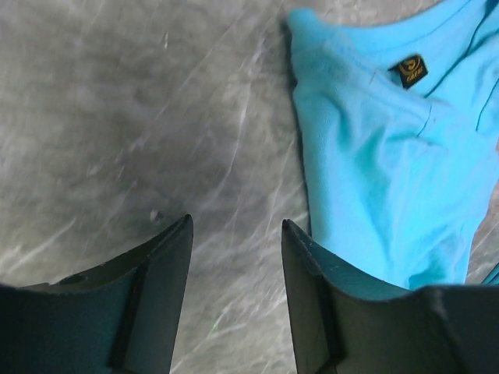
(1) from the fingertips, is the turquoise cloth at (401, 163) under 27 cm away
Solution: Yes.
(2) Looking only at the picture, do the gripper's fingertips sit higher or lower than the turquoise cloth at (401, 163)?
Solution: Lower.
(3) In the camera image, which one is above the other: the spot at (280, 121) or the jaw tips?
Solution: The spot at (280, 121).
